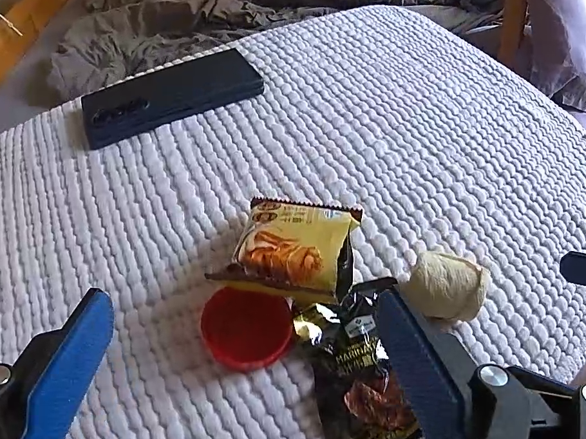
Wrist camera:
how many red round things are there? there's just one red round thing.
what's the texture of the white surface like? it's quilted, with rows of small puffy bumps.
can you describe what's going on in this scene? a few small items are sitting on a bumpy white quilted surface, including a yellow snack packet, a black and gold packet, a red round cap-like thing and a beige roll-shaped piece. a dark phone lies further back, and there's some rumpled greyish fabric behind the surface. the gripper's blue fingers reach in from the bottom of the view.
Please tell me the depth of the yellow snack wrapper at x=293, y=252 as seen from the camera. [centimetres] 18.3
How far apart, point to point, are the yellow snack wrapper at x=293, y=252 and the black snack packet at x=365, y=387, in centimetres? 7.8
Estimate the distance between the camera and the black snack packet at x=365, y=387. [centimetres] 17.2
